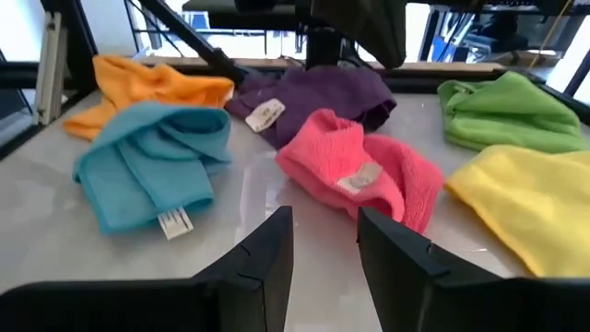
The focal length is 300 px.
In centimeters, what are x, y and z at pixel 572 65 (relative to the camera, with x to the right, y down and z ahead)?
(247.5, -93.3, 269.5)

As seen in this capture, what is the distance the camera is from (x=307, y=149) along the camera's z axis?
262mm

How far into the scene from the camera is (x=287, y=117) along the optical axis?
357 millimetres

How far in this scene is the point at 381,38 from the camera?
19.0 cm

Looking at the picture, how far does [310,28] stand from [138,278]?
0.388m

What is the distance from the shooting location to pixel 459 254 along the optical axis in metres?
0.231

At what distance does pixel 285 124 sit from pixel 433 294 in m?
0.304

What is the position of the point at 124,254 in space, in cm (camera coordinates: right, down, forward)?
(-12.9, 6.4, 21.9)

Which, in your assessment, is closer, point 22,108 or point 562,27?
point 22,108

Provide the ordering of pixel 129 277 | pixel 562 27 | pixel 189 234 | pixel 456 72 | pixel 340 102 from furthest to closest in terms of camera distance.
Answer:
1. pixel 562 27
2. pixel 456 72
3. pixel 340 102
4. pixel 189 234
5. pixel 129 277

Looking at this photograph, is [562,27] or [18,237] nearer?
[18,237]

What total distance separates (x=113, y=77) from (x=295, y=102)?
0.241m

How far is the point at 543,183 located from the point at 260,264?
286 millimetres

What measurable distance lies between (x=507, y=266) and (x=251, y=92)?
1.135 ft

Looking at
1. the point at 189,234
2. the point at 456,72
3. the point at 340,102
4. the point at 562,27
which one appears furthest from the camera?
the point at 562,27

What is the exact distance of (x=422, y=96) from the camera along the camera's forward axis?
1.596 ft

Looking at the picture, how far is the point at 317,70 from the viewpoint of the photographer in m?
0.422

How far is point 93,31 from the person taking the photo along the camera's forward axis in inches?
16.39

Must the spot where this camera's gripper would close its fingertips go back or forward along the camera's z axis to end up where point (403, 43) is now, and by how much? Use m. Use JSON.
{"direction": "forward", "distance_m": 0.080}

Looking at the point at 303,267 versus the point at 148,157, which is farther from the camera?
the point at 148,157

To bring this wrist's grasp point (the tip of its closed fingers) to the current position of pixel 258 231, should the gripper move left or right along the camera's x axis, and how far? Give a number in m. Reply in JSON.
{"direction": "left", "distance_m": 0.022}

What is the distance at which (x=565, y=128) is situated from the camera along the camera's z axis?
1.165 feet

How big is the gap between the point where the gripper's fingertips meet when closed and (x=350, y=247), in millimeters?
134

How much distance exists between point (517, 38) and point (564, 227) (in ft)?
9.709

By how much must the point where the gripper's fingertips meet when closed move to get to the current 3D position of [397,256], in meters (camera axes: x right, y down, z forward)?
(0.013, 0.003, -0.038)

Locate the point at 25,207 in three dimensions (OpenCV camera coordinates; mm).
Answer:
(-235, 34, 253)

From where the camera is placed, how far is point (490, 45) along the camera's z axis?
2.500m
